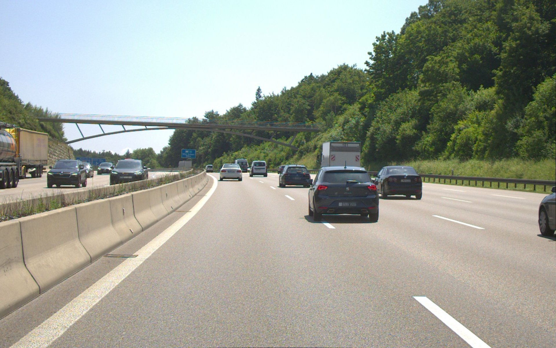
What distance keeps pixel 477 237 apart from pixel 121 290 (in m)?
10.8

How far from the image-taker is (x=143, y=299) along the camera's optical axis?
431 inches

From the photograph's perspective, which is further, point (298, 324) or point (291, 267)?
point (291, 267)

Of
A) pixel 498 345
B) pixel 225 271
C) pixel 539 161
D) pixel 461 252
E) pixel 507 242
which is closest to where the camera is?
pixel 498 345

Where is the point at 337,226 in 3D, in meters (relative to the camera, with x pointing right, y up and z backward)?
(1.46, -1.33, -23.74)

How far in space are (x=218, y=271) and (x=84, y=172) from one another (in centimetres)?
4529

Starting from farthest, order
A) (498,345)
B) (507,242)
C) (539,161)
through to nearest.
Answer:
(539,161)
(507,242)
(498,345)

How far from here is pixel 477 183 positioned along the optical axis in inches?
3121

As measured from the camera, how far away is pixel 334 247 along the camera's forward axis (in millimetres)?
17981

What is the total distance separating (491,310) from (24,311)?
4.81m

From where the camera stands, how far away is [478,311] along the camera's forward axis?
1032 cm

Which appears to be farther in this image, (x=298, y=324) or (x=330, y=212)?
(x=330, y=212)

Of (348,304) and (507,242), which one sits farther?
(507,242)

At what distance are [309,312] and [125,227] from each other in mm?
8876

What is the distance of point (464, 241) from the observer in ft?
64.8

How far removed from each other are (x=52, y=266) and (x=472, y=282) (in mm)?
5320

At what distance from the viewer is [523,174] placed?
76.5 meters

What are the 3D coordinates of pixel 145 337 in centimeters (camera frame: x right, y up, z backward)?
(-115, -145, -872)

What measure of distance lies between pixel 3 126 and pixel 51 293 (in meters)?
43.6

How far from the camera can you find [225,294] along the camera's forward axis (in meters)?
11.4

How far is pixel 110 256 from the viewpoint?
15.5 metres

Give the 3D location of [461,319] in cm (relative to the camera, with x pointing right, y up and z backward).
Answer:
(183, -146, -980)

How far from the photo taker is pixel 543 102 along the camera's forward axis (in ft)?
261
